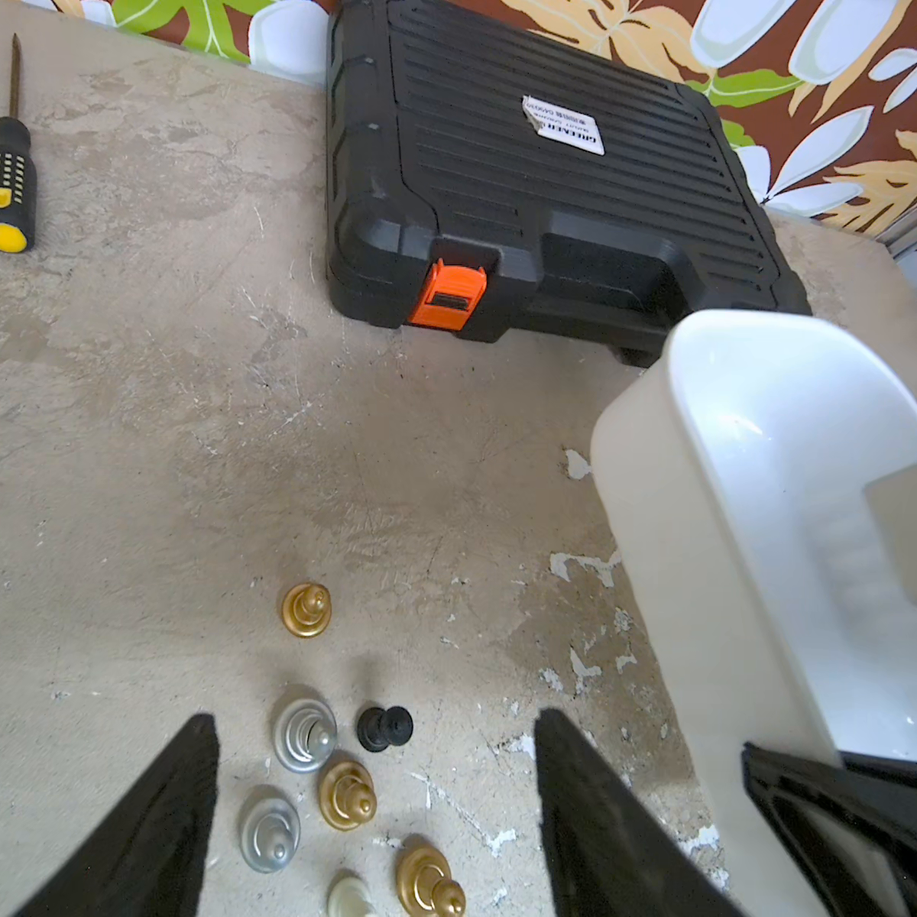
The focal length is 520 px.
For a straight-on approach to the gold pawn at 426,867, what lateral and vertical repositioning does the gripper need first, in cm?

right: 1.9 cm; down: 16.8 cm

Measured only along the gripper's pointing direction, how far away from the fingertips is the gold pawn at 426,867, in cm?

6.2 cm

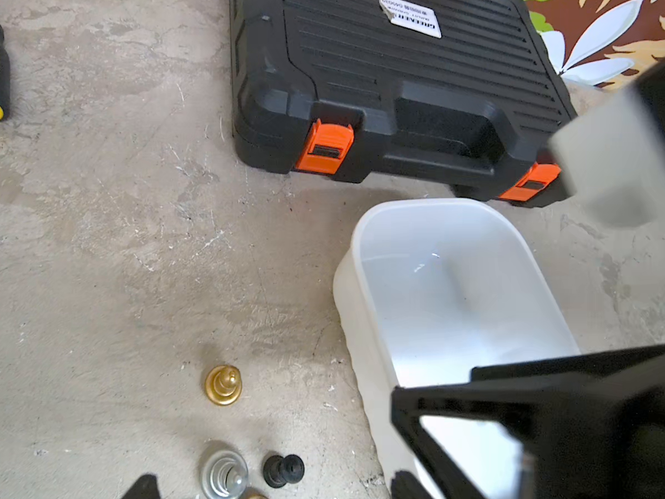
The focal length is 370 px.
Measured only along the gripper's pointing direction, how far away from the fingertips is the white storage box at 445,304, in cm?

23.2 cm

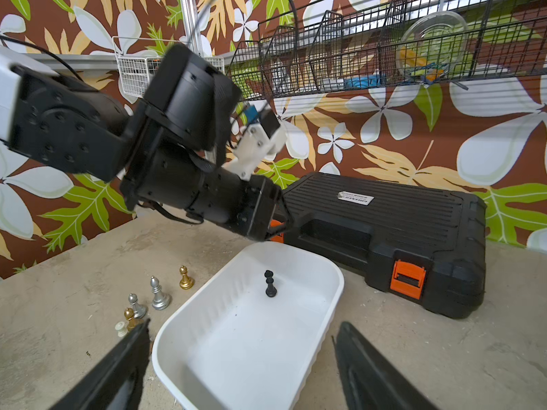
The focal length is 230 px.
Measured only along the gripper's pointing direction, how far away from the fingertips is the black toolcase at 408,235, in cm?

23.6 cm

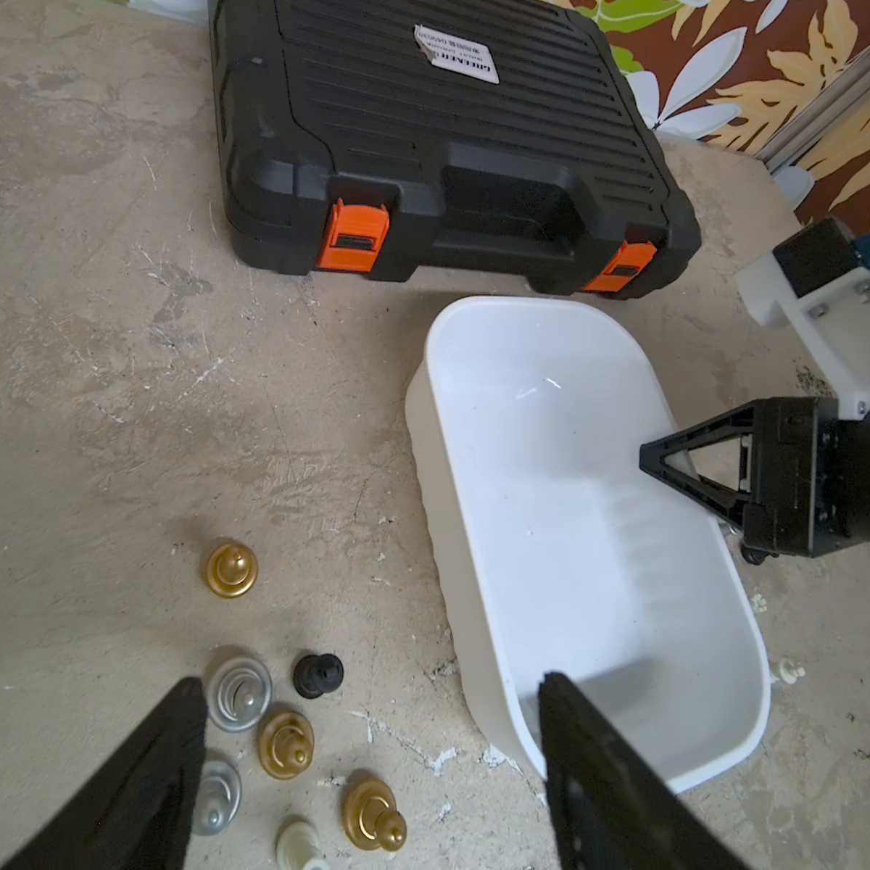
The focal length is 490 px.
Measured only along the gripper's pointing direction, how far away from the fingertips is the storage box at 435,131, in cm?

30.4 cm

